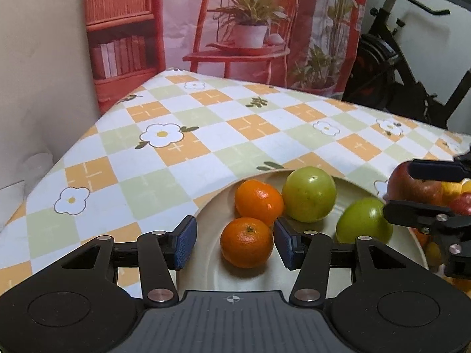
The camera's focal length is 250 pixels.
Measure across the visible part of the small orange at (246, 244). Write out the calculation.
Physical size ≈ 3.6 cm
Edge pixels: (246, 217), (246, 268)
Apparent size = 268 - 217 = 51 px
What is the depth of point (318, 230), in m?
0.201
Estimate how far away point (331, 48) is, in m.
1.037
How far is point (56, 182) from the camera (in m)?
0.223
